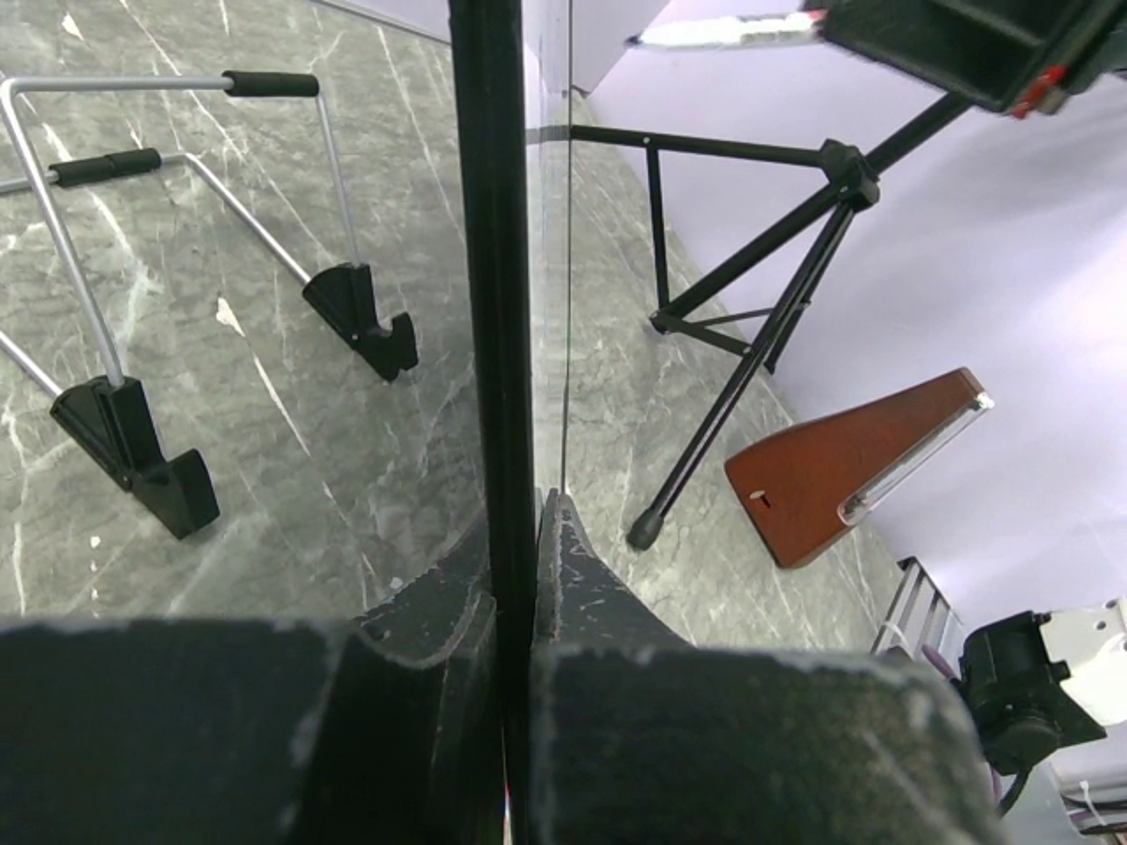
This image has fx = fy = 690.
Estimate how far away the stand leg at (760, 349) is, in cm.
50.5
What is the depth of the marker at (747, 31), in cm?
24.7
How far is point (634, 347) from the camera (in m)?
0.622
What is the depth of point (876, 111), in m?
0.729
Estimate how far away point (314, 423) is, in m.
0.354
